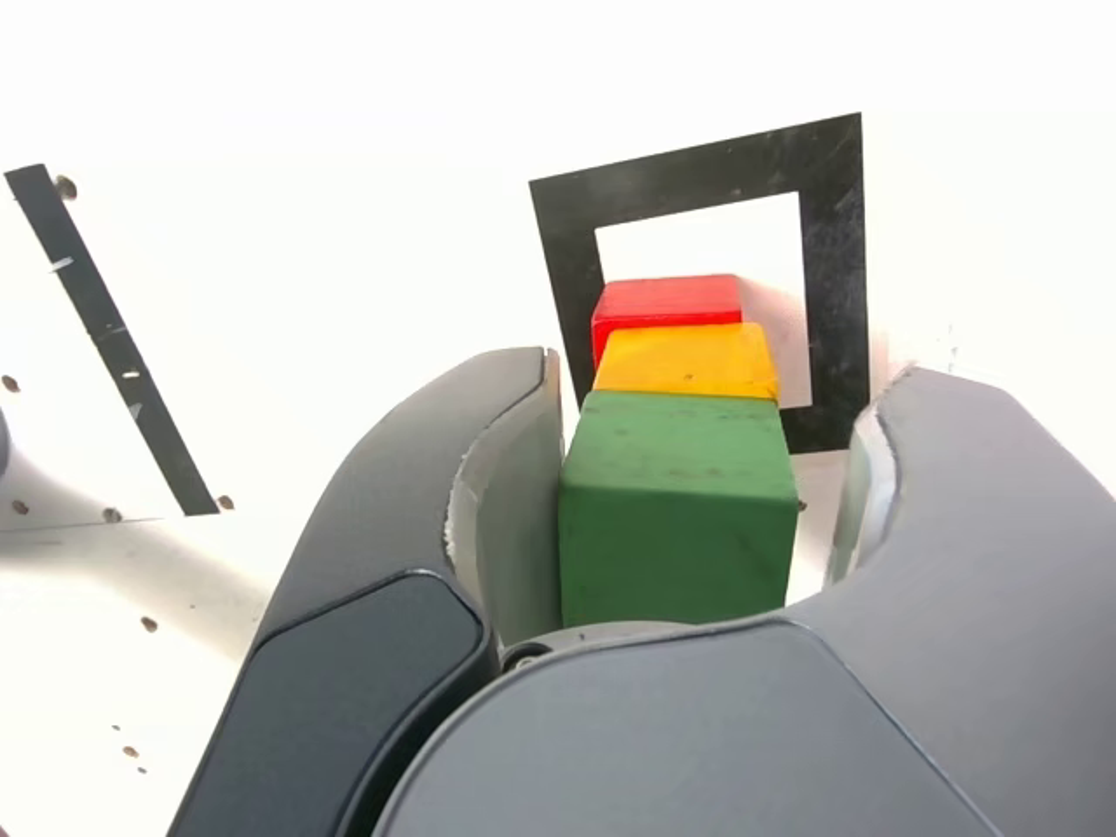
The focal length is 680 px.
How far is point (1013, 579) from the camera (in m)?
0.064
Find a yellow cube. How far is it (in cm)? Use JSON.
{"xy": [680, 358], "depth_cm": 16.3}
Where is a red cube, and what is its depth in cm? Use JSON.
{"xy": [680, 300], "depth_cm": 19.4}
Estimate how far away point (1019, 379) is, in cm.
21.2
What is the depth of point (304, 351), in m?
0.256
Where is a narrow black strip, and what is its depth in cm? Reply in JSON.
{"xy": [32, 187], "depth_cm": 24.6}
